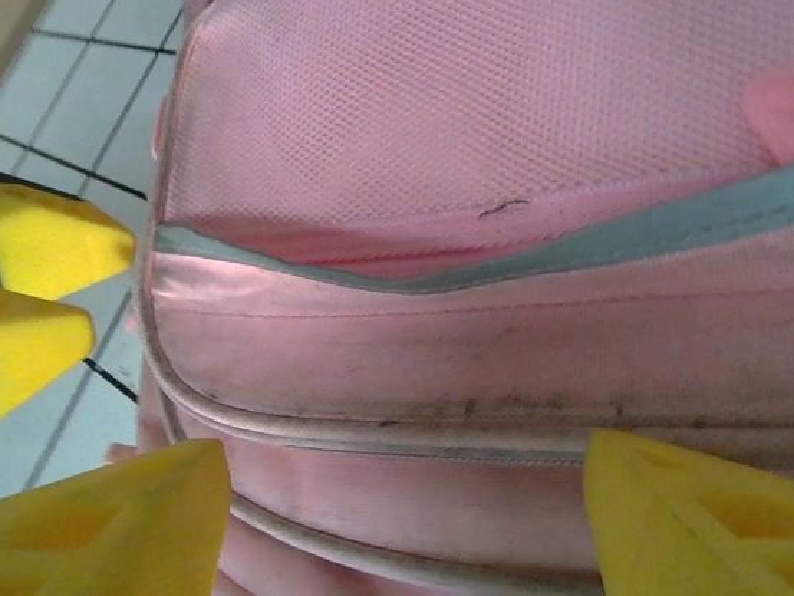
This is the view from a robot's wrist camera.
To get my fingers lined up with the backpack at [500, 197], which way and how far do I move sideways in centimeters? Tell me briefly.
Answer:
Roughly 2.3 cm right for the backpack.
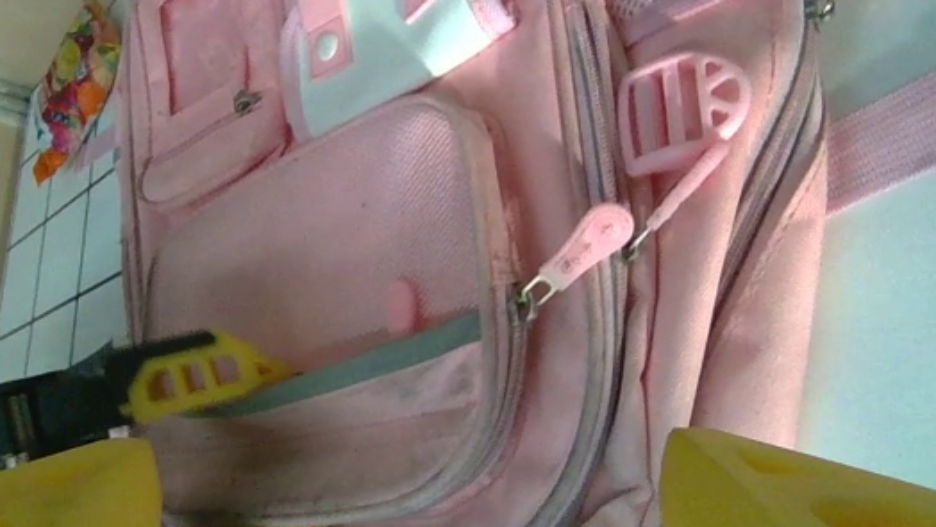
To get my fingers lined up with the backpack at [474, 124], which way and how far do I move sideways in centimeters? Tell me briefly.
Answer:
Roughly 2.6 cm right for the backpack.
